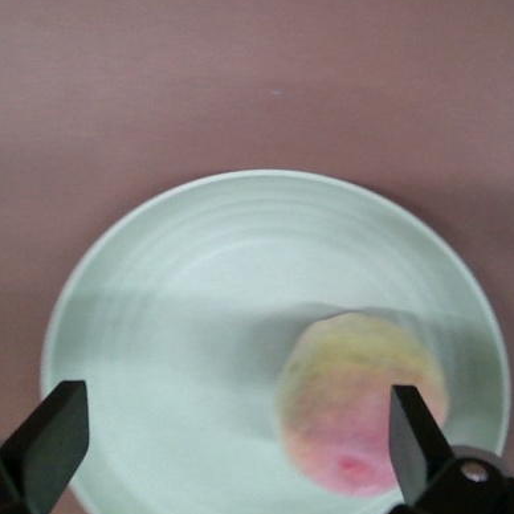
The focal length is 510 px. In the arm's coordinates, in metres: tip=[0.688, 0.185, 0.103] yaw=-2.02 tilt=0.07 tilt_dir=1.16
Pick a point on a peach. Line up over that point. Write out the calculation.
Peach: pixel (343, 367)
Spot straight below the gripper: (268, 300)
Offset right in the picture ≈ 0.035 m
Offset up in the picture ≈ -0.010 m
Picture right, in the arm's axes = (cos(yaw), sin(yaw)) = (cos(-2.02), sin(-2.02)) = (-0.434, -0.901)
Picture up, in the arm's axes = (-sin(yaw), cos(yaw)) = (0.901, -0.434)
Move = offset right × picture right + offset up × picture up = 0.035 × (-0.434, -0.901) + (-0.010) × (0.901, -0.434) = (-0.024, -0.027) m
Target = tip + move = (0.688, 0.185) + (-0.024, -0.027) = (0.664, 0.158) m
Distance to move = √((-0.024)² + (-0.027)²) = 0.036 m
Lined up to begin with (within 0.02 m)? 0.036 ≥ 0.02, so no
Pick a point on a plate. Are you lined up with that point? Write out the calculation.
Plate: pixel (178, 318)
Spot straight below the gripper: (268, 300)
Offset right in the picture ≈ -0.048 m
Offset up in the picture ≈ -0.010 m
Picture right, in the arm's axes = (cos(yaw), sin(yaw)) = (cos(-2.02), sin(-2.02)) = (-0.434, -0.901)
Picture up, in the arm's axes = (-sin(yaw), cos(yaw)) = (0.901, -0.434)
Move = offset right × picture right + offset up × picture up = -0.048 × (-0.434, -0.901) + (-0.010) × (0.901, -0.434) = (0.012, 0.048) m
Target = tip + move = (0.688, 0.185) + (0.012, 0.048) = (0.700, 0.233) m
Distance to move = √(0.012² + 0.048²) = 0.049 m
Lined up (within 0.02 m)? 0.049 ≥ 0.02, so no
